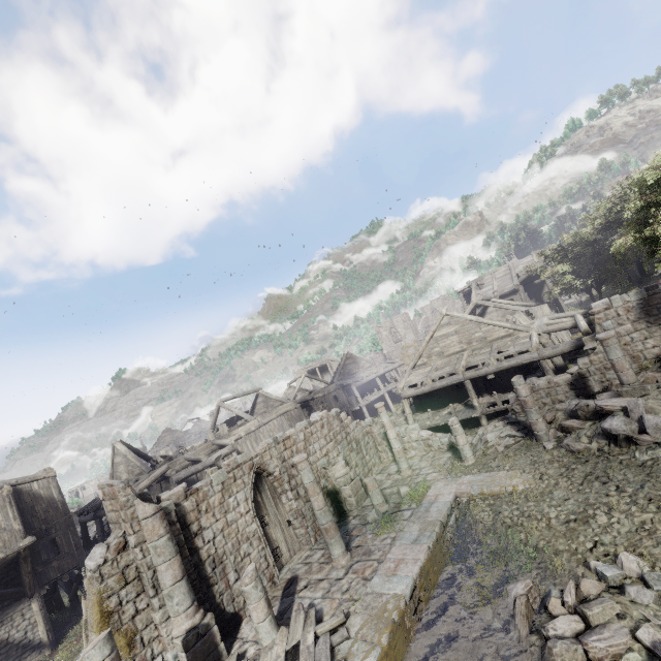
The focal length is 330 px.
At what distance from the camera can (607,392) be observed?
13023 millimetres

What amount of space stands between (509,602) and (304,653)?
507 centimetres

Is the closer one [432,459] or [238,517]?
[238,517]

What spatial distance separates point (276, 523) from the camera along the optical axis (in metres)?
13.6

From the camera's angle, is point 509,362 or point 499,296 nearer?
point 509,362

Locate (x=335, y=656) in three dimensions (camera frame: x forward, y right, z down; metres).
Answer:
(7.72, 0.11, 7.61)

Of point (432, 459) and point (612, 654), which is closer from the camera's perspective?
point (612, 654)

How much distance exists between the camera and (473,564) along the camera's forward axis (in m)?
9.70

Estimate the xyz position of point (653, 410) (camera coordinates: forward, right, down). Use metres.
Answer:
(10.73, 10.48, 2.60)

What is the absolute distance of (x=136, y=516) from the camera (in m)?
9.55

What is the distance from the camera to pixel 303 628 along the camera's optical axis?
8727mm

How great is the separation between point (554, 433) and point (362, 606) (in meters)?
10.2

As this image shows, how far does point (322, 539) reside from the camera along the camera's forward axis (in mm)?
14312

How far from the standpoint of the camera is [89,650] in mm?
6406

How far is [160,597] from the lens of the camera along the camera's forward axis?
30.5ft

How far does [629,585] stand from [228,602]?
1100 centimetres

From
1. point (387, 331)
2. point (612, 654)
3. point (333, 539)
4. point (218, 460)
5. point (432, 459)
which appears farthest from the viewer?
point (387, 331)

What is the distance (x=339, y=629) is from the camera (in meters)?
8.91

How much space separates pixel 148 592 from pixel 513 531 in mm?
10813

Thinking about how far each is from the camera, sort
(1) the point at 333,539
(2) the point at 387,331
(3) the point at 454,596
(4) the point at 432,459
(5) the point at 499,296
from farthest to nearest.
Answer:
(2) the point at 387,331, (5) the point at 499,296, (4) the point at 432,459, (1) the point at 333,539, (3) the point at 454,596

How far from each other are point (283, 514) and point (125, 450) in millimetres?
16645

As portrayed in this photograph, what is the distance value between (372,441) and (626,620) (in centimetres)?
1493

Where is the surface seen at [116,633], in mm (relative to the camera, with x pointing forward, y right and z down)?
(8531, -5532, 7825)
